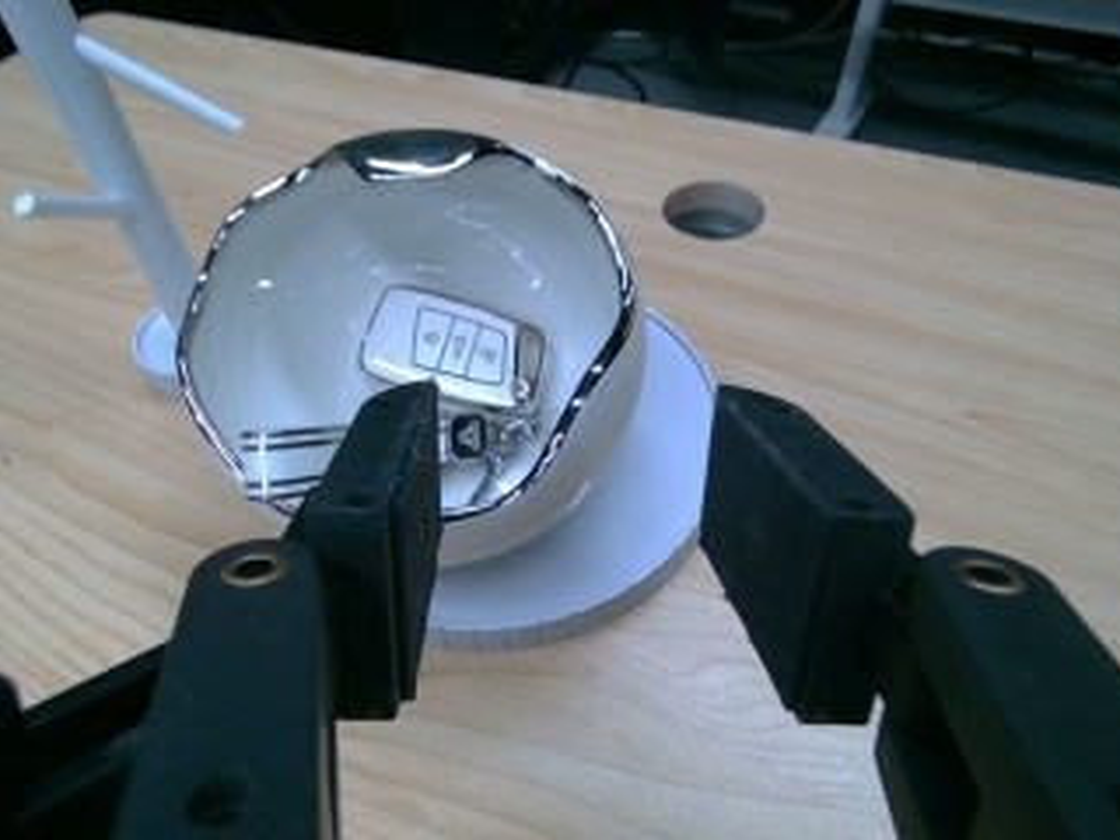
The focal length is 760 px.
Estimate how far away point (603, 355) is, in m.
0.195
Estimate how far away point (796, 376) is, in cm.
30.6
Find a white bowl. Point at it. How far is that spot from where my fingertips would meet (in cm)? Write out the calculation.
Where the fingertips would meet: at (573, 464), depth ≈ 11.2 cm
White bowl: at (425, 260), depth ≈ 27.8 cm
Forward = object depth - fingertip depth = 27.8 - 11.2 = 16.6 cm
Right of the fingertips ≈ -4.1 cm
Down from the fingertips ≈ -6.5 cm
Straight-line distance = √(forward² + right² + down²) = √(16.6² + (-4.1)² + (-6.5)²) = 18.3 cm
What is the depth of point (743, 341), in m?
0.320
